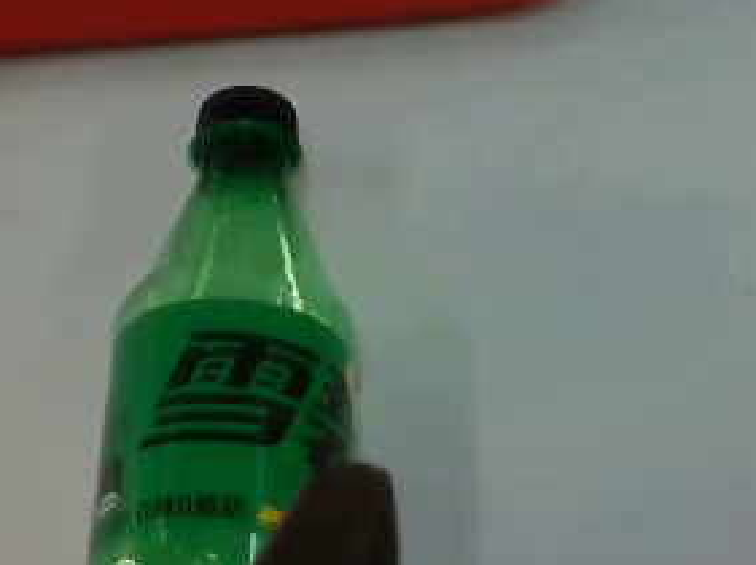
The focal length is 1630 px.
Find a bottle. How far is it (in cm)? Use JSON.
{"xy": [230, 402], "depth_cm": 37.5}
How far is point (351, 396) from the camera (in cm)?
40.7
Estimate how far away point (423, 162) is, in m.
0.493
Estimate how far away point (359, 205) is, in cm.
48.4
